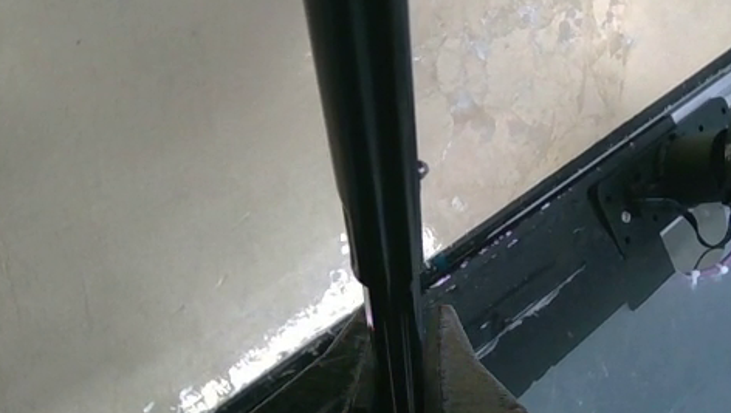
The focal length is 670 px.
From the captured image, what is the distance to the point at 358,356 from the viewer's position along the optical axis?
10.4 centimetres

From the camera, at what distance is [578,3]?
0.554 meters

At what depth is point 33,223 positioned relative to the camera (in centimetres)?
38.1

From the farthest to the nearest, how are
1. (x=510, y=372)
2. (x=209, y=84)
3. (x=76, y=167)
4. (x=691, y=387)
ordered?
1. (x=691, y=387)
2. (x=510, y=372)
3. (x=209, y=84)
4. (x=76, y=167)

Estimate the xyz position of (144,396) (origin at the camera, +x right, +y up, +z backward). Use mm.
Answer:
(-124, -109, -399)

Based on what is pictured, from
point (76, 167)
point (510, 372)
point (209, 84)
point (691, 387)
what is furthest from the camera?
point (691, 387)

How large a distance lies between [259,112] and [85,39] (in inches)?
4.11

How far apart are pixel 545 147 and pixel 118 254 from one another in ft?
1.065

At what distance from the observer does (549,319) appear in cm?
51.2

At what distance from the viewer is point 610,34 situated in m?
0.569

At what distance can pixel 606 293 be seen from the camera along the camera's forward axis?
53.8 centimetres

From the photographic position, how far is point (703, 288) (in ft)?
1.930

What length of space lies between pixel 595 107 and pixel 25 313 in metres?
0.441

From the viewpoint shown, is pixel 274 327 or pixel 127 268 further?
pixel 274 327

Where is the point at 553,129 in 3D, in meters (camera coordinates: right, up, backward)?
(0.155, 0.064, -0.536)

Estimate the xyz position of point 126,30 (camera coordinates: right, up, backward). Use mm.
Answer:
(-137, 103, -406)

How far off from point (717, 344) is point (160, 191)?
0.505m

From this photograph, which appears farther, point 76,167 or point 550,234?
point 550,234

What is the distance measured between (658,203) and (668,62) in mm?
142

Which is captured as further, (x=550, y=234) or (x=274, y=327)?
(x=550, y=234)

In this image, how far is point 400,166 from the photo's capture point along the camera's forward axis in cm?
7.0

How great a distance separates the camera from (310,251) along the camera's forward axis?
44.5 cm

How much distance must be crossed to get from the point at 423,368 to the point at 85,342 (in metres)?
0.335
